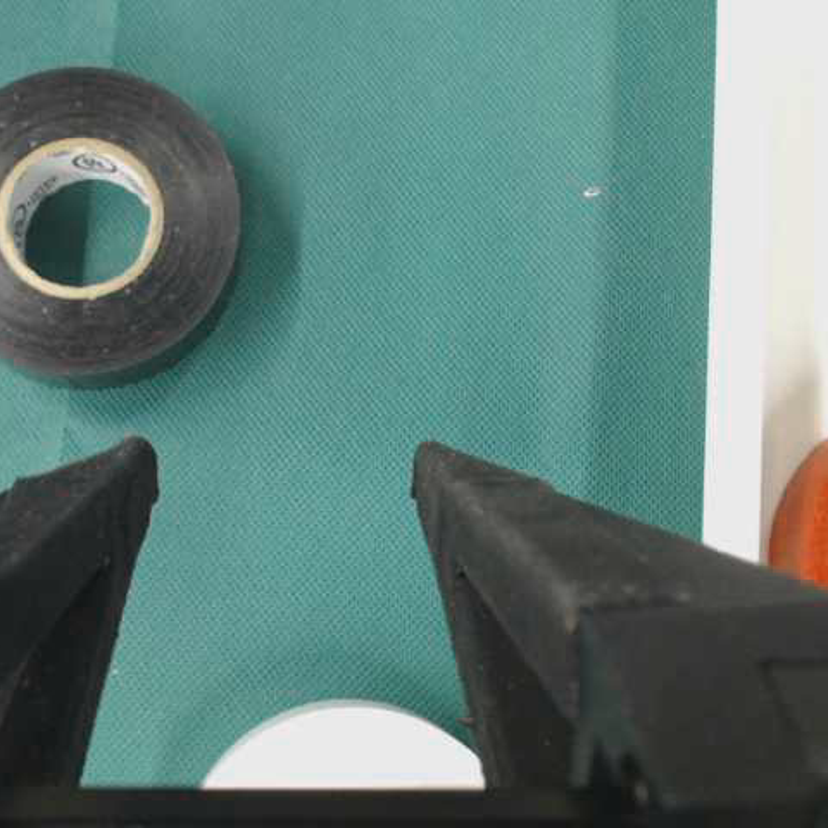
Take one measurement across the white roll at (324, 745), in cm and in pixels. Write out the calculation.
Actual size: about 4.8 cm
Edge pixels: (232, 745), (464, 745)
Size in the image = 464 - 232 = 232 px
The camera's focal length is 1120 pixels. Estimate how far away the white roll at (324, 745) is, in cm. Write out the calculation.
Distance = focal length * actual size / size in the image = 1120 * 4.8 / 232 = 23.2 cm
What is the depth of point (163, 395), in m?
0.26
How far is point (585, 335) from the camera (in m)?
0.26
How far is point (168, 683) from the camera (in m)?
0.25
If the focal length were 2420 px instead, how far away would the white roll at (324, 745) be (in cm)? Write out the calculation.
Distance = focal length * actual size / size in the image = 2420 * 4.8 / 232 = 50.1 cm
